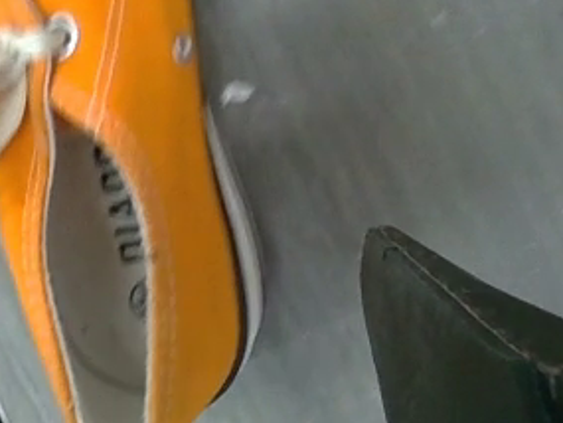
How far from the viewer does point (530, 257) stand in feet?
0.772

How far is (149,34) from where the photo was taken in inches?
7.05

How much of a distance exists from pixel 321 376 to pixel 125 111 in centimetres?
11.1

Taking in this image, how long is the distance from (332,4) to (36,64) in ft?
0.315

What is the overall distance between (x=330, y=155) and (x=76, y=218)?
0.079m

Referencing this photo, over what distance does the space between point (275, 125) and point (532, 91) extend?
0.073m

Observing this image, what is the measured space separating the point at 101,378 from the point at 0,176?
0.066m

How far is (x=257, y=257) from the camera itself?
23.2 centimetres

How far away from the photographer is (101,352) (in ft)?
0.715

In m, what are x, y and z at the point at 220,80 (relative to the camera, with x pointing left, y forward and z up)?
(0.019, 0.231, 0.040)

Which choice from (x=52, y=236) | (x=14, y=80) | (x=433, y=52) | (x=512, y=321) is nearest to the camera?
(x=512, y=321)

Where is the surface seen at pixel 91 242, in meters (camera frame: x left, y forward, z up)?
(0.051, 0.207, -0.008)

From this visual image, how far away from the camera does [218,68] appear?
0.757 feet

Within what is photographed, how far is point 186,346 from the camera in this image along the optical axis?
0.611 feet

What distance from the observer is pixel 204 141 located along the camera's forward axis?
0.197 meters

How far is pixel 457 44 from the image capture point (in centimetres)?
22.7

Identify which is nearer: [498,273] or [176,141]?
[176,141]

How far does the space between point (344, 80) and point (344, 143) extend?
0.019m

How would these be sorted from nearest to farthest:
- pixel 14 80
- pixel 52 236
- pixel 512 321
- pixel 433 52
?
pixel 512 321 < pixel 14 80 < pixel 52 236 < pixel 433 52

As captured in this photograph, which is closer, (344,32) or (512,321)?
(512,321)

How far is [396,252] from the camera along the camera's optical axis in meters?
0.130

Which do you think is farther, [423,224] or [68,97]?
[423,224]

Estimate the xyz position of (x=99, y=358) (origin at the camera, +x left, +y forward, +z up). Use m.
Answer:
(0.051, 0.217, -0.041)
